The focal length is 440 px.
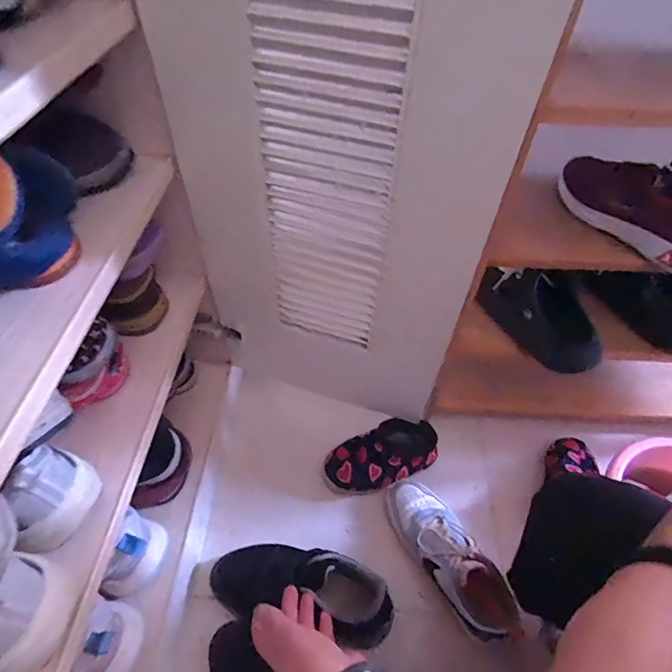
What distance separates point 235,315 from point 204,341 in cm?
13.0

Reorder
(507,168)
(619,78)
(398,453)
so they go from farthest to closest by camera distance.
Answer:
(398,453), (619,78), (507,168)

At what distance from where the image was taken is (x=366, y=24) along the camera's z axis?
1.166ft

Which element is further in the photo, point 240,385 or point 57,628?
point 240,385

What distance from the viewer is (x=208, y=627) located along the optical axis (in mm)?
652

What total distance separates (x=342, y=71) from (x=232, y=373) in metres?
0.567

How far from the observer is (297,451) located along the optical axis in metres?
0.860

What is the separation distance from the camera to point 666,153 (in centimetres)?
57.4

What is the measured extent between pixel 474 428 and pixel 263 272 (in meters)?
0.502

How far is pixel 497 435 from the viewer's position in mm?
823

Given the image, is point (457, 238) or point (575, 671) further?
point (457, 238)

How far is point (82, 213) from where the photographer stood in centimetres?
40.1

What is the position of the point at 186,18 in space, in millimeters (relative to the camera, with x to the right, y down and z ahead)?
(-135, -286, 393)

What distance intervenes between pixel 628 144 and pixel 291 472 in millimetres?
753

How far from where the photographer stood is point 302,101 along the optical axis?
0.421m

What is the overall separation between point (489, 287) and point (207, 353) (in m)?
0.500

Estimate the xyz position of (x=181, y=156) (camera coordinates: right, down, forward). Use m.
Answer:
(-0.179, -0.208, 0.505)

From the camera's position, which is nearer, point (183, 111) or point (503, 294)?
point (183, 111)

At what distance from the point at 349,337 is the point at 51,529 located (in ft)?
1.365

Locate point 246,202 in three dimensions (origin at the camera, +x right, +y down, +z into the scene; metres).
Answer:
(-0.109, -0.162, 0.529)

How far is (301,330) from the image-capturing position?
0.672 meters

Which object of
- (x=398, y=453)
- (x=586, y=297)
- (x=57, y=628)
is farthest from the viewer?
(x=398, y=453)

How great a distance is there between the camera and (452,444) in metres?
0.821
